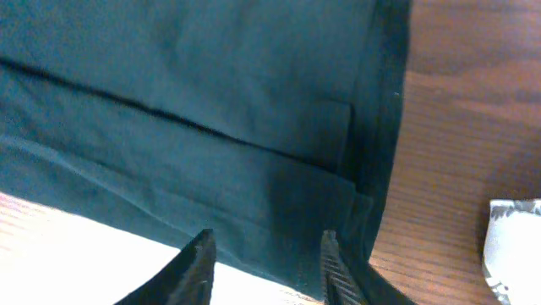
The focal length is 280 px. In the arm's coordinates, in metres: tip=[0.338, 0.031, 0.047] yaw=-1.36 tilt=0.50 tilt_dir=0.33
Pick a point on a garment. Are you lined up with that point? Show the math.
Garment: pixel (199, 113)
Going straight down, the gripper lands at: (274, 225)
Offset right in the picture: about -0.041 m
Offset up in the picture: about 0.060 m
Picture right, in the arm's axes = (cos(yaw), sin(yaw)) = (cos(-1.36), sin(-1.36)) = (0.209, -0.978)
Picture up, in the arm's axes = (-sin(yaw), cos(yaw)) = (0.978, 0.209)
Move = offset right * picture right + offset up * picture up = -0.041 * (0.209, -0.978) + 0.060 * (0.978, 0.209) = (0.050, 0.053) m
Goal = tip + move = (0.338, 0.031) + (0.050, 0.053) = (0.388, 0.084) m
Distance to move = sqrt(0.050^2 + 0.053^2) = 0.073 m
Lined up (within 0.02 m)? 0.073 >= 0.02, so no
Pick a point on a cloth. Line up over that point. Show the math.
Cloth: pixel (511, 267)
Going straight down, the gripper lands at: (274, 225)
Offset right in the picture: about 0.106 m
Offset up in the picture: about -0.013 m
Picture right, in the arm's axes = (cos(yaw), sin(yaw)) = (cos(-1.36), sin(-1.36)) = (0.209, -0.978)
Picture up, in the arm's axes = (-sin(yaw), cos(yaw)) = (0.978, 0.209)
Move = offset right * picture right + offset up * picture up = 0.106 * (0.209, -0.978) + (-0.013) * (0.978, 0.209) = (0.009, -0.106) m
Goal = tip + move = (0.338, 0.031) + (0.009, -0.106) = (0.347, -0.075) m
Distance to move = sqrt(0.009^2 + (-0.106)^2) = 0.106 m
Lined up already (within 0.02 m)? 0.106 >= 0.02, so no
